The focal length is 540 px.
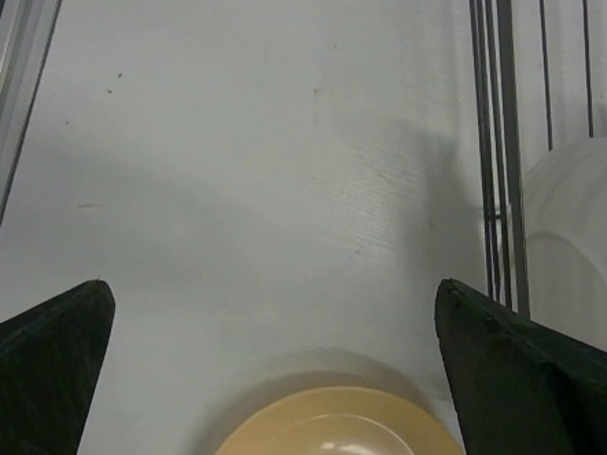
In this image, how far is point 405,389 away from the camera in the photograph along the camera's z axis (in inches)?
15.14

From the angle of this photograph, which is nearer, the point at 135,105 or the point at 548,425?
the point at 548,425

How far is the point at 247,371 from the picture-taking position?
0.376 metres

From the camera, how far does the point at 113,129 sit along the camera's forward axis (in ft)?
1.175

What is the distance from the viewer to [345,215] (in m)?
0.373

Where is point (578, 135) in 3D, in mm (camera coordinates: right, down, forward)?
(195, -65, 382)

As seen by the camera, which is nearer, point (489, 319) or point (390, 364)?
point (489, 319)

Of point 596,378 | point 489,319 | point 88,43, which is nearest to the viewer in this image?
point 596,378

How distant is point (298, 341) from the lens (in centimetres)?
37.7

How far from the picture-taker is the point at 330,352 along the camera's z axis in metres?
0.379

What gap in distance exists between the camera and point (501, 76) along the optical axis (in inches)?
14.59

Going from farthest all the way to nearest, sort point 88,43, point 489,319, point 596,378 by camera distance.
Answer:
point 88,43
point 489,319
point 596,378

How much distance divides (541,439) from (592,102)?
1.176 ft

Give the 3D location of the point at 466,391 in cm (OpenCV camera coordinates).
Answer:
(3.7, 3.8, 12.4)

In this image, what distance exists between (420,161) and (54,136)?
0.821 feet

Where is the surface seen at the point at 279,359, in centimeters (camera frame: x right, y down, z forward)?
(-1.7, 9.3, 37.7)

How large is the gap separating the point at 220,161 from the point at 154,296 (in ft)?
0.339

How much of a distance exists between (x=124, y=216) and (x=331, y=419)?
20.1 cm

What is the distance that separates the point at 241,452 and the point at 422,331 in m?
0.152

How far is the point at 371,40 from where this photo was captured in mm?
366

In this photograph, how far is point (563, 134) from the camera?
14.99 inches

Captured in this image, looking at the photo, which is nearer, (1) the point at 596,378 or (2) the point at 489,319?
(1) the point at 596,378

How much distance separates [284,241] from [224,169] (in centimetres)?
6.4
